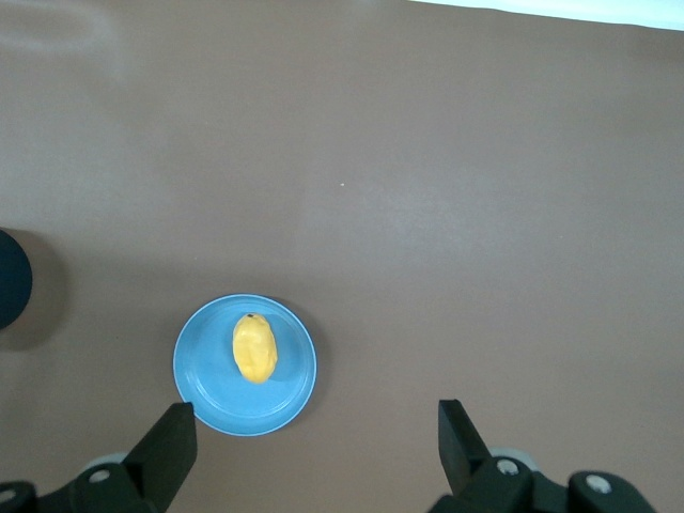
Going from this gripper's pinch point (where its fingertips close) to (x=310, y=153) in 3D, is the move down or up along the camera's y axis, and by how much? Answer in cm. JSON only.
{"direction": "up", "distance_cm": 20.5}

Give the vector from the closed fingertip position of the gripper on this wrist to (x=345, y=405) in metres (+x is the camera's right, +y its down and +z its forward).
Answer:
(0.012, 0.149, 0.420)

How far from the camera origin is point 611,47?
56.3 cm

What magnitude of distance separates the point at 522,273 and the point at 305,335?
313 millimetres

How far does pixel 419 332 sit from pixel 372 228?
0.527ft

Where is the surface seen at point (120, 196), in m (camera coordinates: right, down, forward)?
(-0.317, -0.088, 0.580)

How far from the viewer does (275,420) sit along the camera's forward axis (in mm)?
571

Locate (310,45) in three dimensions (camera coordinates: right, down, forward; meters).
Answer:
(-0.047, -0.295, 0.570)

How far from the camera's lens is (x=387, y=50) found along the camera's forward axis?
1.865ft

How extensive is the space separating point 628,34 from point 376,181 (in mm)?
399

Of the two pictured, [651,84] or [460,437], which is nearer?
[460,437]

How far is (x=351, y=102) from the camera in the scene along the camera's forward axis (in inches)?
22.50

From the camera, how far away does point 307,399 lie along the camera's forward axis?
22.14 inches

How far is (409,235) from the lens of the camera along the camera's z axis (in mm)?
576

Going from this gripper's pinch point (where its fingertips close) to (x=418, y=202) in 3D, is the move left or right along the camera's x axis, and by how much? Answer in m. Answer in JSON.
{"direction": "right", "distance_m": 0.113}

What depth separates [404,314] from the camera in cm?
57.9

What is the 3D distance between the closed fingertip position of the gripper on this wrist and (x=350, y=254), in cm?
41.9

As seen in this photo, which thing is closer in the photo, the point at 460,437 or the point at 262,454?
the point at 460,437

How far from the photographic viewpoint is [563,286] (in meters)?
0.57

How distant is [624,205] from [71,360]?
31.96 inches

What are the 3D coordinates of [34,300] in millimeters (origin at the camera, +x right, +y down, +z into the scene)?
(-443, 61, 585)

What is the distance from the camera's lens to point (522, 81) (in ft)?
1.86

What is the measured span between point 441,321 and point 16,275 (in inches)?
22.58

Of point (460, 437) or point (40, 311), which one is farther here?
point (40, 311)

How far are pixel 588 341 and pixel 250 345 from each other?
0.46 metres
